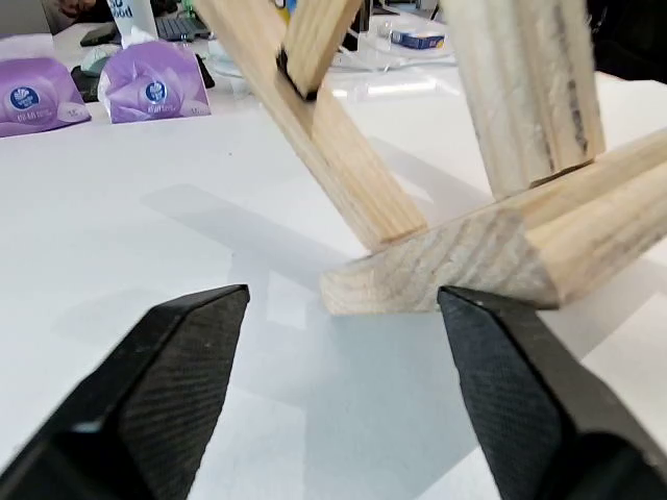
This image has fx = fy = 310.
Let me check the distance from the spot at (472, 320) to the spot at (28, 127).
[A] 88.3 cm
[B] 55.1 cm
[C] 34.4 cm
[B]
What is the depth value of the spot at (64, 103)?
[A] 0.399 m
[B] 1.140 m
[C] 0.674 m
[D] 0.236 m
[A]
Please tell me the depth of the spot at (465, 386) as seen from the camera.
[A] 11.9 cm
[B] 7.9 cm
[B]
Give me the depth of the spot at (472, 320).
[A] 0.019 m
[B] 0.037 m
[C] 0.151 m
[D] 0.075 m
[D]
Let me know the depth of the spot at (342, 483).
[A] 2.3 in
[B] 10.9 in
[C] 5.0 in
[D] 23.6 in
[C]
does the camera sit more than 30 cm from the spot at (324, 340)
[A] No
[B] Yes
[A]
